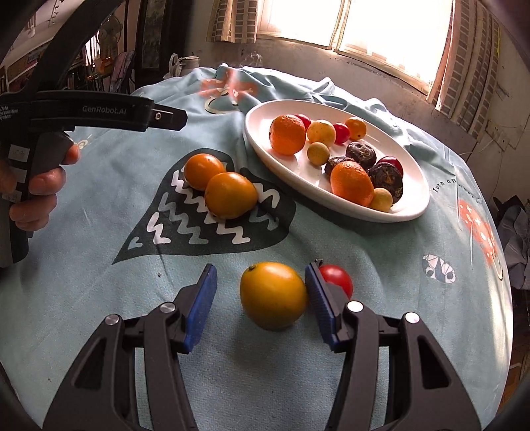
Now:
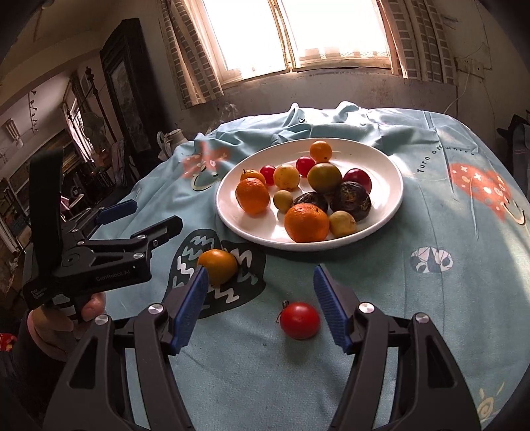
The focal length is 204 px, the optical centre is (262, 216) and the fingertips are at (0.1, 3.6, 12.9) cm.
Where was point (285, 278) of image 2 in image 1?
[316, 234]
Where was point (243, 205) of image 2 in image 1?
[275, 141]
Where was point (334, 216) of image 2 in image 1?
[377, 188]
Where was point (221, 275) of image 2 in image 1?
[234, 206]
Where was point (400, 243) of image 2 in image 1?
[417, 242]
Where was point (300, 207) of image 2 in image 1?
[352, 164]
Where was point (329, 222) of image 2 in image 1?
[375, 192]
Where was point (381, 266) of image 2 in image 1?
[399, 256]
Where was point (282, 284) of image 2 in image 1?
[312, 239]
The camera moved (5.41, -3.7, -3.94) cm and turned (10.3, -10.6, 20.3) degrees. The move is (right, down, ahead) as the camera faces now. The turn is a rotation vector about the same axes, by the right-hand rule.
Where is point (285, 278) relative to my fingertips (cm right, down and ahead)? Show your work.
Match in image 1: (316, 234)
Lens distortion: small
With the camera's turn undone = (316, 234) rotated by (-10.3, 10.6, -20.3) degrees = (370, 245)
Shift in x = 370 - 285 = 85 px
Pixels from centre = 370 - 262 = 108 px
Depth = (focal length × move right - pixels from centre × move ahead) / shift = (204 × 5.41 - 108 × (-3.94)) / 85 = (1103.64 - (-425.52)) / 85 = 1529.16 / 85 = 18.0 cm
Right of the camera ≈ 2.1 cm
Down from the camera ≈ 5.7 cm
From the fingertips = (right, down, depth) - fingertips = (2.1, 5.7, 18.0) - (0.1, 3.6, 12.9) = (2.0, 2.1, 5.1) cm
Between the fingers? no
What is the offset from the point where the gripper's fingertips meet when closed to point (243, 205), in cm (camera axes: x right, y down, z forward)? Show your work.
Match in image 1: (275, 141)
Lens distortion: small
With the camera's turn undone = (275, 141) rotated by (-10.3, 10.6, -20.3) degrees = (291, 173)
Shift in x = 291 - 243 = 48 px
Pixels from centre = 291 - 262 = 29 px
Depth = (focal length × move right - pixels from centre × move ahead) / shift = (204 × 5.41 - 29 × (-3.94)) / 48 = (1103.64 - (-114.26)) / 48 = 1217.9 / 48 = 25.4 cm
Right of the camera = (x - centre x) × depth / focal length = (243 - 262) × 25.4 / 204 = -2.4 cm
Down from the camera = (y - centre y) × depth / focal length = (205 - 216) × 25.4 / 204 = -1.4 cm
From the fingertips = (right, down, depth) - fingertips = (-2.4, -1.4, 25.4) - (0.1, 3.6, 12.9) = (-2.5, -5.0, 12.5) cm
Between the fingers? no
